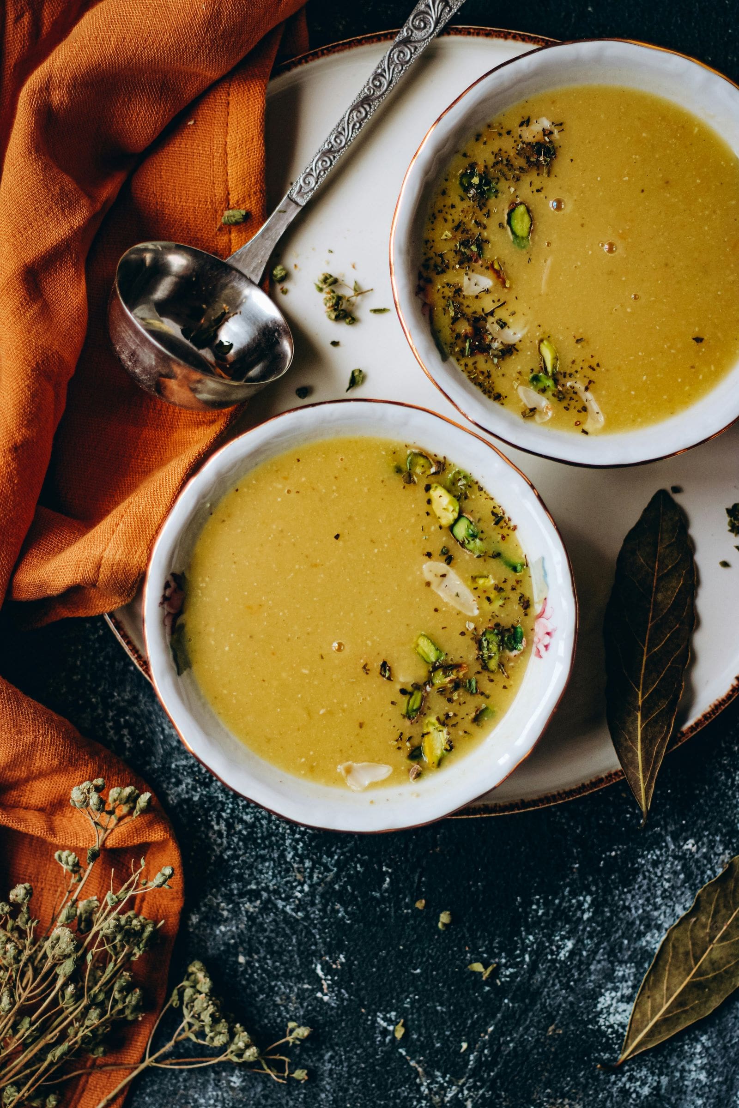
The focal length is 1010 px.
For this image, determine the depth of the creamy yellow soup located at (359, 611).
About 300 millimetres.
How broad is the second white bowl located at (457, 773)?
About 127 millimetres.
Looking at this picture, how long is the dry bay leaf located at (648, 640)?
About 103 millimetres.
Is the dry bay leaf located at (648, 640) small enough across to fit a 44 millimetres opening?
Yes.
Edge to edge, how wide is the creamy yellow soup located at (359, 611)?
About 106 millimetres.
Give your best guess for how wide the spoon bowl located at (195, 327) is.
About 59 millimetres.
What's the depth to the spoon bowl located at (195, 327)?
About 325 millimetres.
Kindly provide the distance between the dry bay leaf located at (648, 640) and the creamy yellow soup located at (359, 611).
About 92 millimetres.
